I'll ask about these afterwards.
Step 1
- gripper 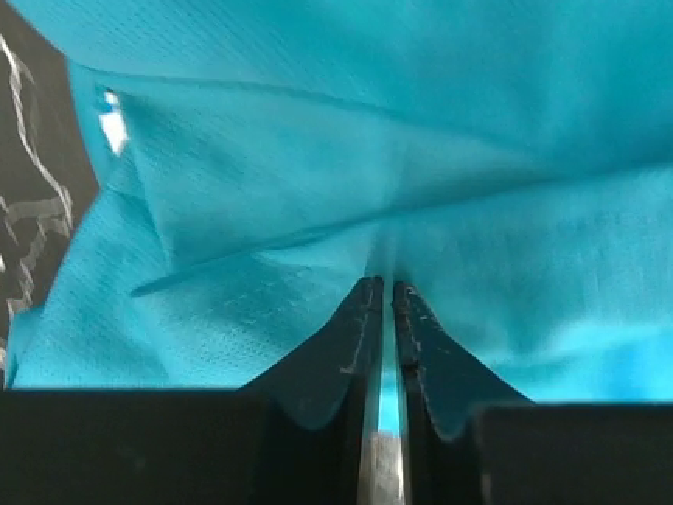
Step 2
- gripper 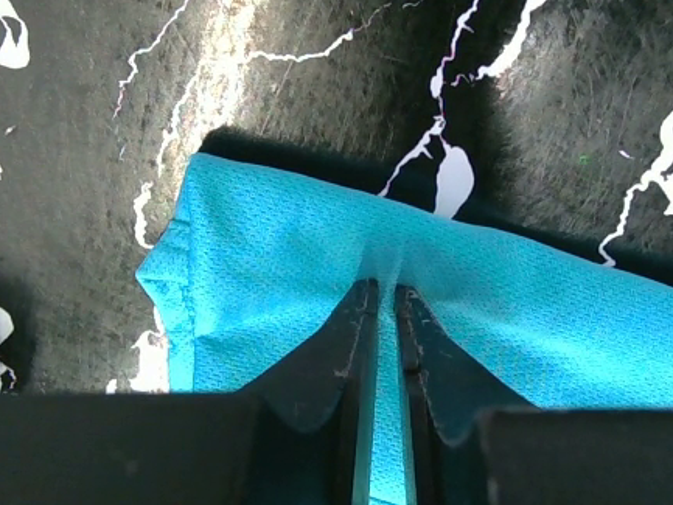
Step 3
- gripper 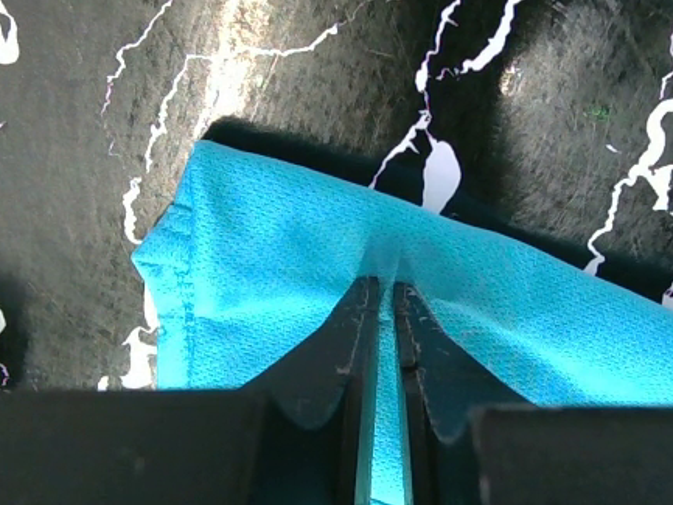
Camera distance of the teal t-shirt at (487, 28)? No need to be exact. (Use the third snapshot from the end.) Around 12 cm.
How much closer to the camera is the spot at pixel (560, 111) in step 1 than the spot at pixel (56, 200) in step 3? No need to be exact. 3 cm.
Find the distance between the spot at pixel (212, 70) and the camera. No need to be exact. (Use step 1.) Around 13 cm.
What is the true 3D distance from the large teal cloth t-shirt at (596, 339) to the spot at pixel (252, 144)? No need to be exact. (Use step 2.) Around 9 cm.
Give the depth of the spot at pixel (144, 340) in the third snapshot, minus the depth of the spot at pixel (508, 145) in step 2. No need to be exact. 4 cm.
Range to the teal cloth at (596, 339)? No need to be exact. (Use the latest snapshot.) Around 14 cm.
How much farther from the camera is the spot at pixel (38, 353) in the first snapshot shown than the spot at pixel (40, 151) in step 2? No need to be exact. 3 cm.
